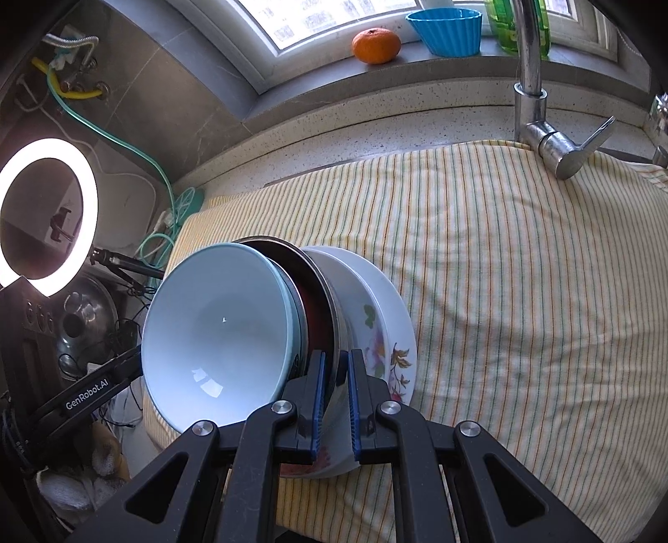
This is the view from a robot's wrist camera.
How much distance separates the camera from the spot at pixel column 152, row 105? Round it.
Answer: Approx. 31 centimetres
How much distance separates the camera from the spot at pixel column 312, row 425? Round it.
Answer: Approx. 7 centimetres
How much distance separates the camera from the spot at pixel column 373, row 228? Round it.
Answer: Approx. 24 centimetres
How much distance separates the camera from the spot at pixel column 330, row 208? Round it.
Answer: Approx. 28 centimetres
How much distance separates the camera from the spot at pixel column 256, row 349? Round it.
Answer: Approx. 13 centimetres
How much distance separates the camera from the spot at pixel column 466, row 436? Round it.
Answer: Approx. 6 centimetres
